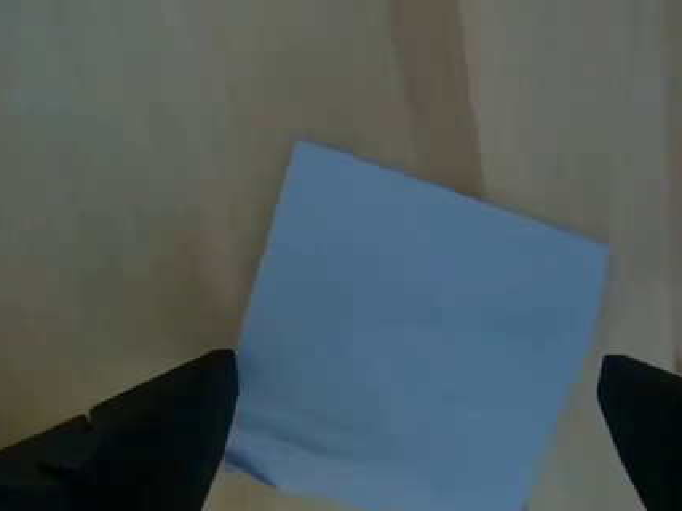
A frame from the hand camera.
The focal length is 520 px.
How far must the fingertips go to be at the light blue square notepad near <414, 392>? Estimated at 15 mm.
